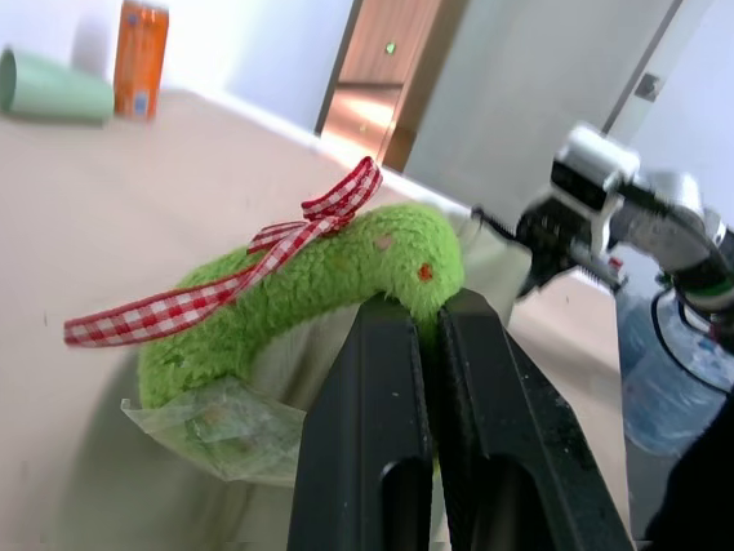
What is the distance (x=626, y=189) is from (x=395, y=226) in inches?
10.51

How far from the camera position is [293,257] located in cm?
10.4

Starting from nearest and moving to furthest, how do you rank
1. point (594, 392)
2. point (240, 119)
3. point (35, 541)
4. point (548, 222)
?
point (35, 541) < point (548, 222) < point (594, 392) < point (240, 119)

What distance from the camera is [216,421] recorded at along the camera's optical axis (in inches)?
4.48

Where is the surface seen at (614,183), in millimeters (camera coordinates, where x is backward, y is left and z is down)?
(-303, -149, -55)

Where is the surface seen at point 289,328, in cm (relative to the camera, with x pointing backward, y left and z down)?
(-11.1, 1.7, 1.1)

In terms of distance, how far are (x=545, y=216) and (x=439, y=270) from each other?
0.28 m

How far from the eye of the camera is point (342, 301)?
0.325 ft

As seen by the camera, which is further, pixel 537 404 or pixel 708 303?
pixel 708 303

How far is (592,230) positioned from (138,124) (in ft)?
1.95

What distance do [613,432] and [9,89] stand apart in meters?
0.70

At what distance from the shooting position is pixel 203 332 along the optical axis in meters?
0.11

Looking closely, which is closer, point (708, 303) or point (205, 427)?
point (205, 427)

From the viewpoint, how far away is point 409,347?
7.1cm

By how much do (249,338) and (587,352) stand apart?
0.51 m

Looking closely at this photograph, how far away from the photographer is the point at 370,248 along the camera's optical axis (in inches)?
3.63

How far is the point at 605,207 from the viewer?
1.043 feet

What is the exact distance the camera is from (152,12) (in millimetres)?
618

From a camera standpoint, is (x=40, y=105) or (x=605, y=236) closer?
(x=605, y=236)

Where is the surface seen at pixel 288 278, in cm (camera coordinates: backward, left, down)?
(-10.5, 1.6, 0.0)

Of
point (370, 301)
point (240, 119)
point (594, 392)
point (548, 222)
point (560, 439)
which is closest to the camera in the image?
point (560, 439)

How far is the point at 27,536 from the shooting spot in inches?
8.31

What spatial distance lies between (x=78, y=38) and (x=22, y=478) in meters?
0.64
